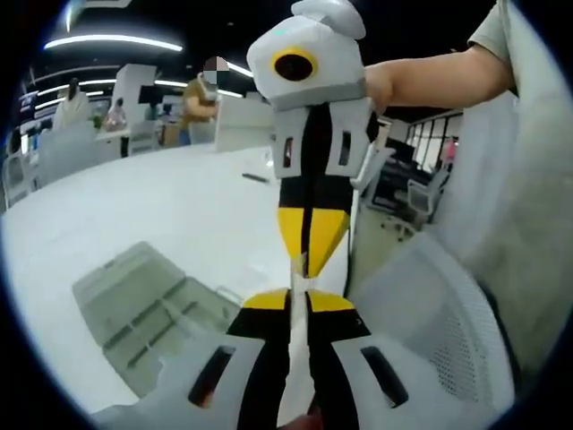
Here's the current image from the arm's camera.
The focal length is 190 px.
**Question:** please estimate depth for the divider at x=297, y=359
(Unit: centimeters)
**Answer:** I'd say 17.5 cm.

**Question:** please estimate depth for the spot at x=280, y=310
(Unit: centimeters)
**Answer:** I'd say 8.5 cm.

**Question:** please estimate depth for the spot at x=142, y=206
(Unit: centimeters)
**Answer:** I'd say 38.4 cm.

**Question:** please estimate depth for the spot at x=429, y=210
(Unit: centimeters)
**Answer:** I'd say 209.3 cm.

**Question:** please estimate depth for the spot at x=343, y=68
(Unit: centimeters)
**Answer:** I'd say 8.8 cm.

**Question:** please estimate depth for the spot at x=175, y=109
(Unit: centimeters)
**Answer:** I'd say 323.0 cm.

